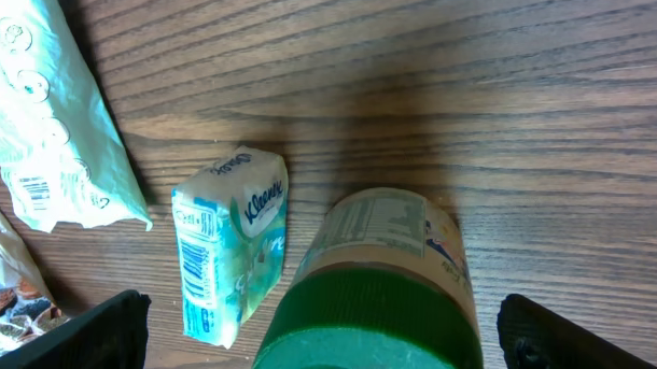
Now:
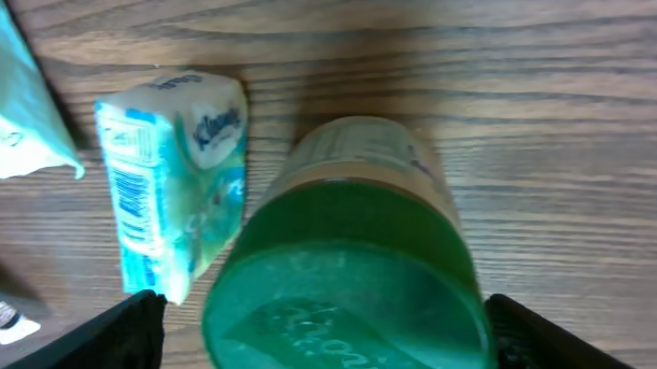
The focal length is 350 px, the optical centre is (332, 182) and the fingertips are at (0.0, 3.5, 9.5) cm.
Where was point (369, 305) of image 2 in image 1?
out of view
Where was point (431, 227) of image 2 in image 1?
[435, 311]
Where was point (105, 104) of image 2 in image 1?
[177, 192]
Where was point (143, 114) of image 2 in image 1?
[207, 202]
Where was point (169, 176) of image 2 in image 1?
[224, 248]
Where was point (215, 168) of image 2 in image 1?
[261, 233]
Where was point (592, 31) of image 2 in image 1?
[597, 118]
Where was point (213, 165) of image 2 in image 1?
[260, 231]
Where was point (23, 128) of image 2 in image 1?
[110, 194]
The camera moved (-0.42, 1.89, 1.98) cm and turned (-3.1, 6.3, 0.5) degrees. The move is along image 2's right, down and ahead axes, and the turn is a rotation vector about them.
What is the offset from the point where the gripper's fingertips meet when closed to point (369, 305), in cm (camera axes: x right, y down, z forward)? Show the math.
In image 1: out of view, so can't triangulate
Estimated depth ≈ 7.0 cm
Right of the camera = (x - centre x) * depth / focal length = (369 - 332) * 7.0 / 350 = 0.7 cm
Down from the camera = (y - centre y) * depth / focal length = (305 - 182) * 7.0 / 350 = 2.5 cm
Offset = (right, down, depth) - fingertips = (0.7, 2.5, 7.0) - (0.0, 3.5, 9.5) = (0.7, -1.0, -2.5) cm
If I closed now, would that point be between the fingertips? no
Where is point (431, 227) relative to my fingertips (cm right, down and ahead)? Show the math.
In image 1: (435, 311)
Lens distortion: small
Corrected for the turn = (435, 311) rotated by (3.1, -6.3, -0.5) degrees = (394, 286)
Disparity in y = 286 - 227 = 59 px
Pixels from centre = 286 - 182 = 104 px
Depth = (focal length * move down - pixels from centre * move ahead) / disparity = (350 * 1.89 - 104 * 1.98) / 59 = (661.5 - 205.92) / 59 = 455.58 / 59 = 7.7 cm
Right of the camera = (x - centre x) * depth / focal length = (431 - 332) * 7.7 / 350 = 2.2 cm
Down from the camera = (y - centre y) * depth / focal length = (227 - 182) * 7.7 / 350 = 1.0 cm
Offset = (right, down, depth) - fingertips = (2.2, 1.0, 7.7) - (0.0, 3.5, 9.5) = (2.2, -2.5, -1.8) cm
If I closed now, would that point be between the fingertips? no
